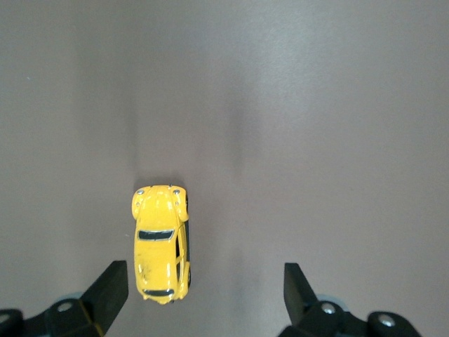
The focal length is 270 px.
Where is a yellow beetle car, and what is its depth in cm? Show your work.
Location: (159, 208)
Edge pixels: (159, 185), (163, 303)
Size in the image = sqrt((163 - 159)^2 + (303 - 185)^2) = 118 px
Actual size ≈ 10.0 cm
Distance = focal length * actual size / size in the image = 270 * 10.0 / 118 = 22.9 cm
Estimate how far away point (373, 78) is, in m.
0.242
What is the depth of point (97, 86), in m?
0.245
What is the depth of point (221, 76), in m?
0.243
